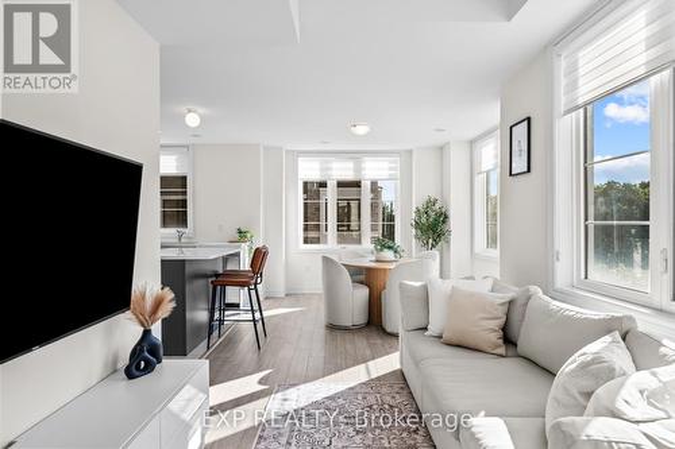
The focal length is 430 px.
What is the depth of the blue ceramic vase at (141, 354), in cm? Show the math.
Edge pixels: (155, 336), (129, 379)
Physical size ≈ 25.6 cm
Size in pixels = √((155 - 129)² + (379 - 336)²) = 50 px
Depth = focal length · physical size / size in pixels = 430 · 25.6 / 50 = 220.2 cm
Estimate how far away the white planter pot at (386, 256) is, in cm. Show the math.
Edge pixels: (375, 255), (397, 255)
Physical size ≈ 30.5 cm
Size in pixels = 397 - 375 = 22 px
Depth = focal length · physical size / size in pixels = 430 · 30.5 / 22 = 596.1 cm
